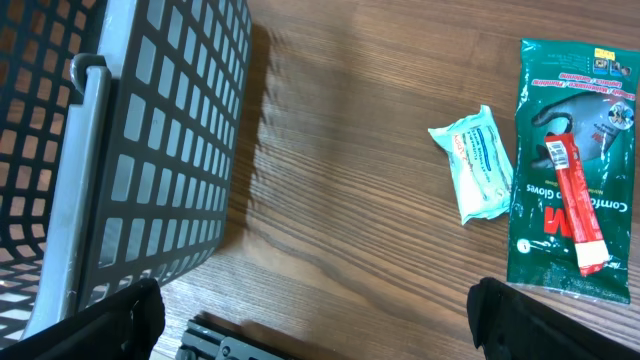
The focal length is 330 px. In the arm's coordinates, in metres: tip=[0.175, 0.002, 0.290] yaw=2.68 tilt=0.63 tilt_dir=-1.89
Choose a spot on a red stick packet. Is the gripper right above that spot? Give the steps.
Red stick packet: pixel (592, 251)
Going straight down, the gripper lands at: (346, 249)
Error right in the image ≈ 0.264 m
Error up in the image ≈ 0.001 m
Image right, in the arm's axes = (cos(yaw), sin(yaw)) = (cos(2.68), sin(2.68)) = (-0.895, 0.445)
Image up, in the arm's axes = (-sin(yaw), cos(yaw)) = (-0.445, -0.895)
Move = error right × image right + error up × image up = 0.264 × (-0.895, 0.445) + 0.001 × (-0.445, -0.895) = (-0.237, 0.117) m
Goal = tip + move = (0.175, 0.002) + (-0.237, 0.117) = (-0.062, 0.119) m
Distance to move = √((-0.237)² + 0.117²) = 0.264 m
Lined up (within 0.02 m)? 0.264 ≥ 0.02, so no
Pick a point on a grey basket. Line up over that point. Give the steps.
Grey basket: pixel (141, 166)
Going straight down, the gripper lands at: (346, 249)
Error right in the image ≈ -0.120 m
Error up in the image ≈ 0.059 m
Image right, in the arm's axes = (cos(yaw), sin(yaw)) = (cos(2.68), sin(2.68)) = (-0.895, 0.445)
Image up, in the arm's axes = (-sin(yaw), cos(yaw)) = (-0.445, -0.895)
Move = error right × image right + error up × image up = -0.120 × (-0.895, 0.445) + 0.059 × (-0.445, -0.895) = (0.081, -0.106) m
Goal = tip + move = (0.175, 0.002) + (0.081, -0.106) = (0.256, -0.104) m
Distance to move = √(0.081² + (-0.106)²) = 0.133 m
Lined up already (within 0.02 m)? 0.133 ≥ 0.02, so no
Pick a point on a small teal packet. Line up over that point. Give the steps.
Small teal packet: pixel (470, 141)
Going straight down, the gripper lands at: (346, 249)
Error right in the image ≈ 0.141 m
Error up in the image ≈ 0.120 m
Image right, in the arm's axes = (cos(yaw), sin(yaw)) = (cos(2.68), sin(2.68)) = (-0.895, 0.445)
Image up, in the arm's axes = (-sin(yaw), cos(yaw)) = (-0.445, -0.895)
Move = error right × image right + error up × image up = 0.141 × (-0.895, 0.445) + 0.120 × (-0.445, -0.895) = (-0.180, -0.045) m
Goal = tip + move = (0.175, 0.002) + (-0.180, -0.045) = (-0.005, -0.043) m
Distance to move = √((-0.180)² + (-0.045)²) = 0.186 m
Lined up already (within 0.02 m)? 0.186 ≥ 0.02, so no
